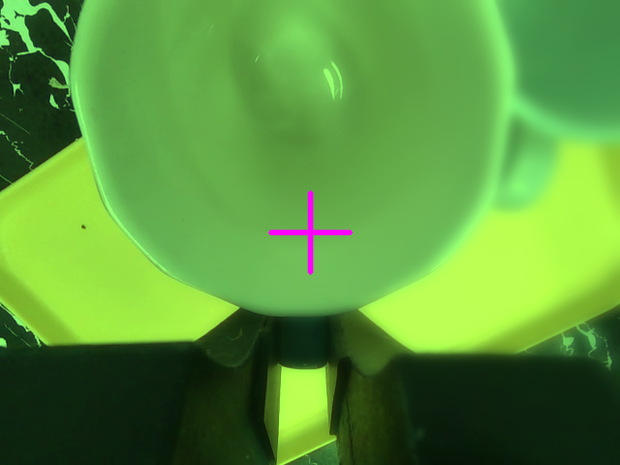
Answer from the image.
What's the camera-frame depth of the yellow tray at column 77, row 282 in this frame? I'd estimate 201mm.
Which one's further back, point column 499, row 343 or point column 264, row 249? Point column 499, row 343, I'd say.
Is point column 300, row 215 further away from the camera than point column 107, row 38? yes
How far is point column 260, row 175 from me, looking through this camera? Its depth is about 93mm.
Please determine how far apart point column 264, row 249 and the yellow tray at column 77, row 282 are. Approximately 162mm.
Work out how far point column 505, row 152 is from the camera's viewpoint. The depth is 106mm.
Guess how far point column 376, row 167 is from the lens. Somewhere near 90mm.
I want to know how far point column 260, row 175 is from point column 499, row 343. About 202mm, straight-line.
